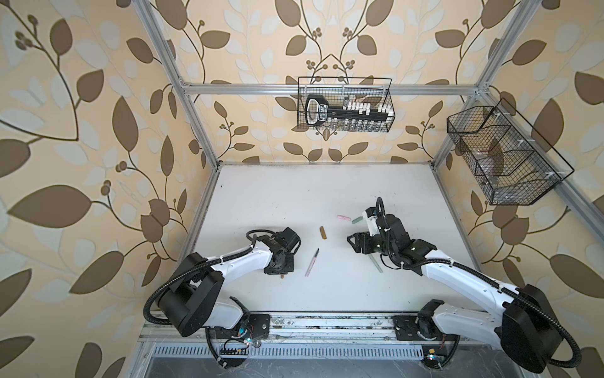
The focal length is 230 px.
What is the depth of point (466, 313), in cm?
56.7
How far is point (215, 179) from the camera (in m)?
1.18
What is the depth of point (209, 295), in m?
0.43
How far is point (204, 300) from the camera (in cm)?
42.4
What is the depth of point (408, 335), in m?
0.74
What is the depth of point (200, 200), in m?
1.14
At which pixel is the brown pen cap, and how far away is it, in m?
(323, 234), 0.961 m
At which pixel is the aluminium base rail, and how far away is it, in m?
(292, 336), 0.738 m
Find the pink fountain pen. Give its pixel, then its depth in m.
(311, 264), 0.883 m
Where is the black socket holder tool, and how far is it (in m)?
(349, 116), 0.855 m
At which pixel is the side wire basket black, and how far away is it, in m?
(485, 137), 0.870 m
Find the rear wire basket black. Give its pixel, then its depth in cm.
(326, 103), 82.8 cm
